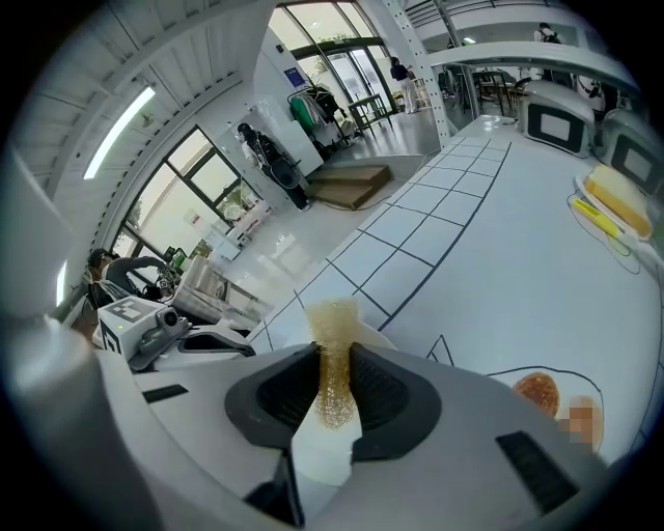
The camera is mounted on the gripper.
For point x=427, y=242 and the sponge at x=334, y=316, whose distance to the camera is larger? point x=427, y=242
For point x=232, y=385 and point x=213, y=151, whose distance to the camera is larger? point x=213, y=151
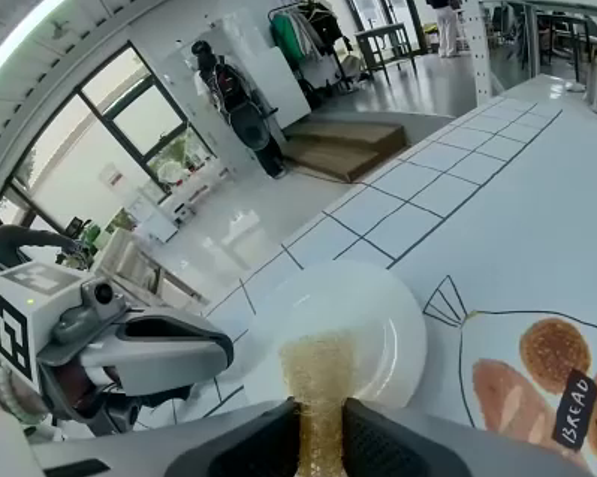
For point x=123, y=280 and the plate at x=386, y=325, whose distance to the camera is larger? point x=123, y=280
For point x=524, y=263 and point x=238, y=239, whose distance to the camera is larger? point x=238, y=239
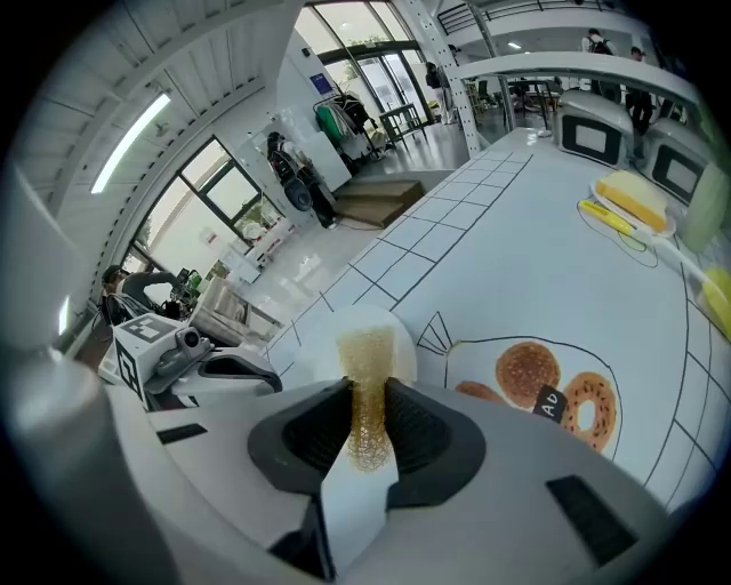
For point x=270, y=207 and the yellow sponge at x=368, y=377, whose distance to the camera is larger? point x=270, y=207
For point x=307, y=335 and point x=314, y=416, whose distance to the camera is larger? point x=307, y=335
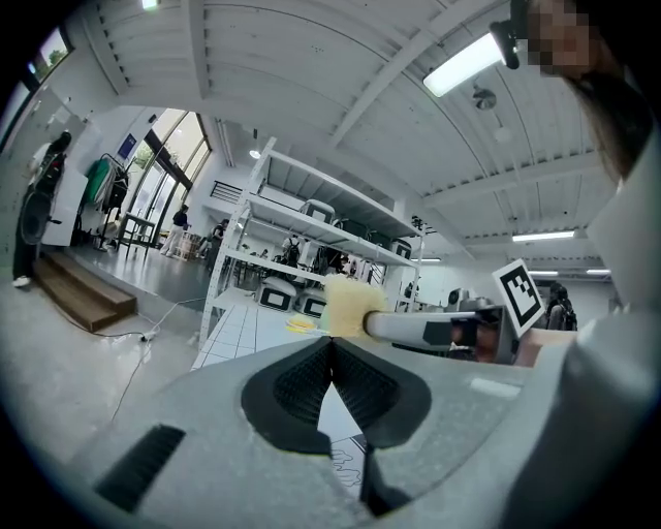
For the scrubber at x=351, y=307 and point x=234, y=131, whose distance to the camera is larger? point x=234, y=131
For point x=341, y=319 and point x=262, y=303, whose distance to the camera is larger? point x=262, y=303
